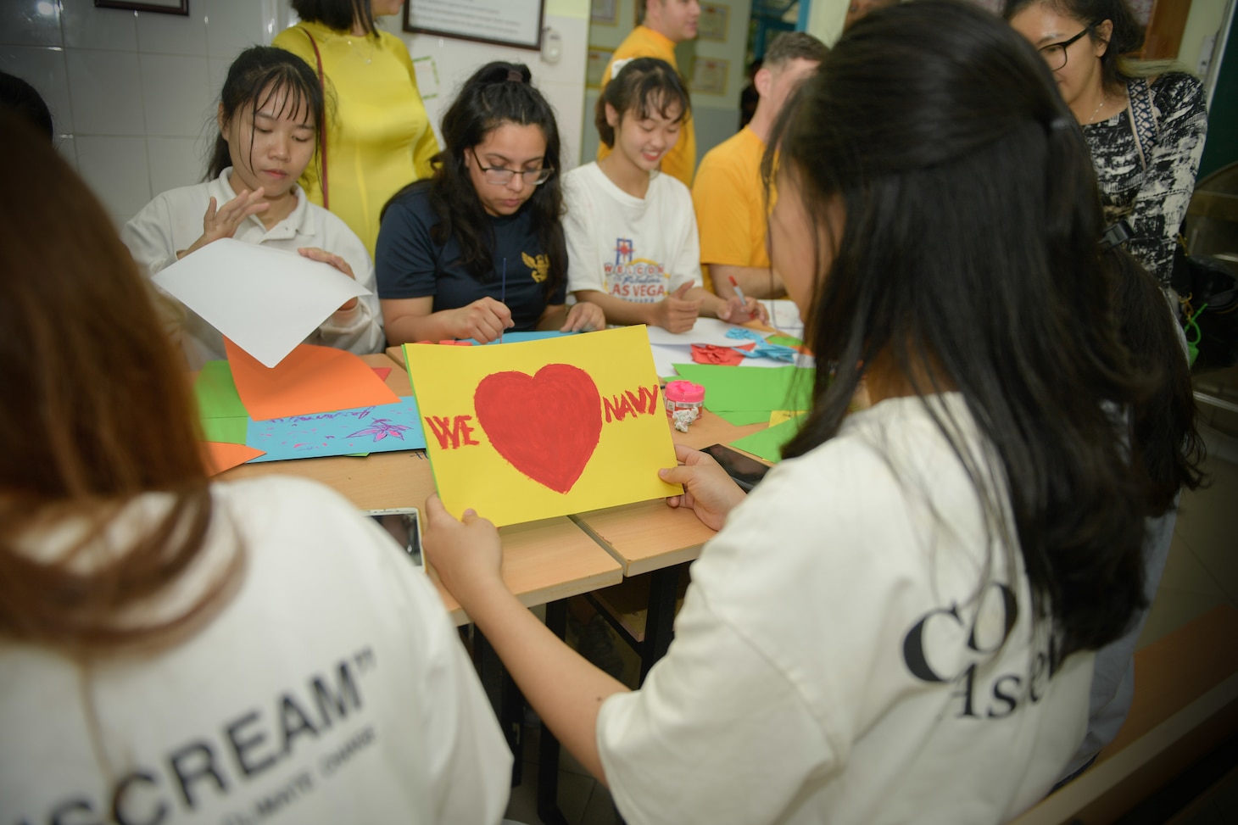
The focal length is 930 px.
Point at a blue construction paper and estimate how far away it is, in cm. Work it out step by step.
Pixel: (339, 432)
Endpoints: (245, 443), (420, 424)
Apparent size = sqrt((420 - 245)**2 + (443 - 424)**2) = 176 px
True size ~ 23.4 cm
Depth = focal length * true size / apparent size = 930 * 23.4 / 176 = 123.6 cm
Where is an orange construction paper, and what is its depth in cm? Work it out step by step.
Pixel: (306, 383)
Endpoints: (233, 379), (398, 398)
Apparent size = sqrt((398 - 233)**2 + (398 - 379)**2) = 166 px
True size ~ 24.1 cm
Depth = focal length * true size / apparent size = 930 * 24.1 / 166 = 135.0 cm
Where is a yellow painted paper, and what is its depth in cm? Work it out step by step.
Pixel: (543, 424)
Endpoints: (422, 421), (670, 429)
Apparent size = sqrt((670 - 422)**2 + (429 - 421)**2) = 248 px
True size ~ 28.8 cm
Depth = focal length * true size / apparent size = 930 * 28.8 / 248 = 108.0 cm
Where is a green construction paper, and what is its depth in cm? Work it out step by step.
Pixel: (751, 387)
Endpoints: (680, 376), (811, 392)
Apparent size = sqrt((811 - 680)**2 + (392 - 376)**2) = 132 px
True size ~ 21.2 cm
Depth = focal length * true size / apparent size = 930 * 21.2 / 132 = 149.4 cm
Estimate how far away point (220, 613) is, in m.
0.57
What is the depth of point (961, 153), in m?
0.68
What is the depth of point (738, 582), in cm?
65.9
